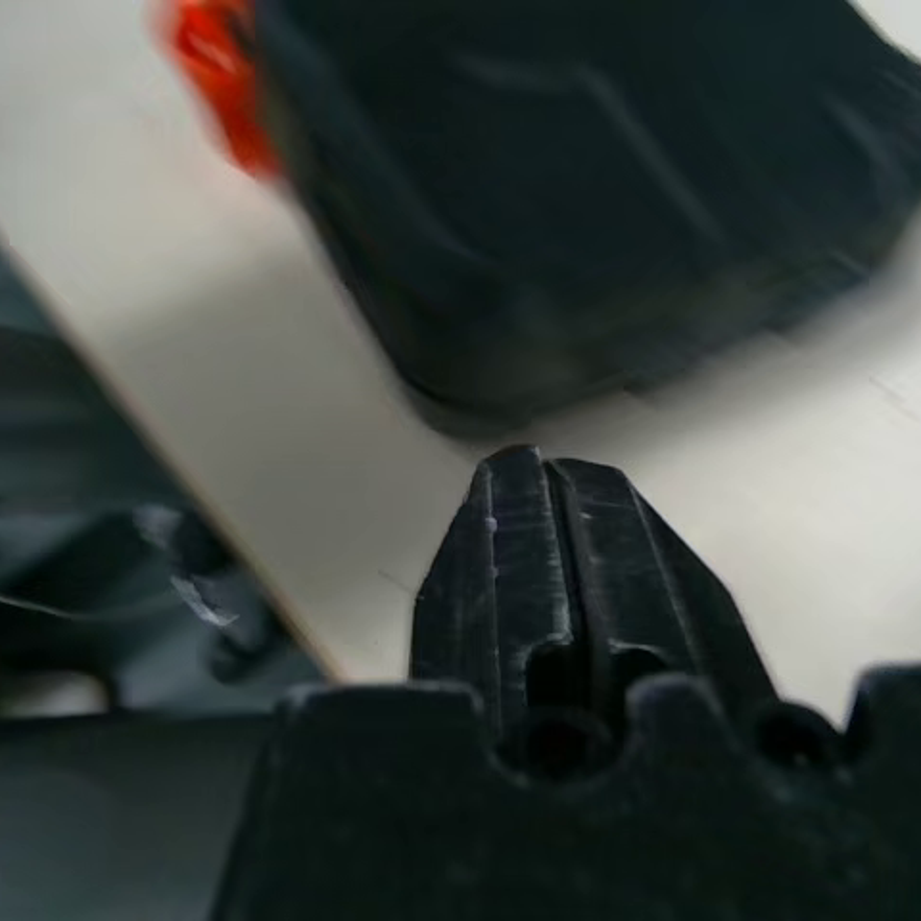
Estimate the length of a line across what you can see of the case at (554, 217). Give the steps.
True size ≈ 15.1 cm
Opposite edges: (309, 217), (912, 217)
Apparent size = 912 - 309 = 603 px
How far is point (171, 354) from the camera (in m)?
0.21
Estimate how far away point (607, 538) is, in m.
0.08
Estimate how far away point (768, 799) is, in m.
0.05
